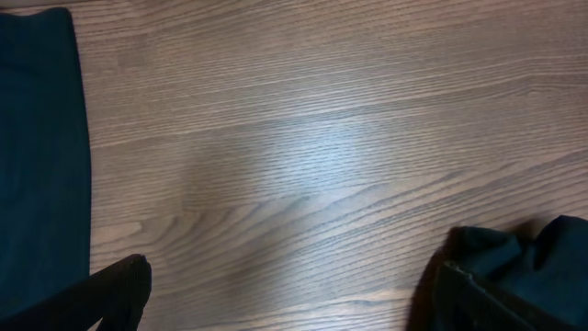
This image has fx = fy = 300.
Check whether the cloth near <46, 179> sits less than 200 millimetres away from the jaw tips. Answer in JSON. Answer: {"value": false}
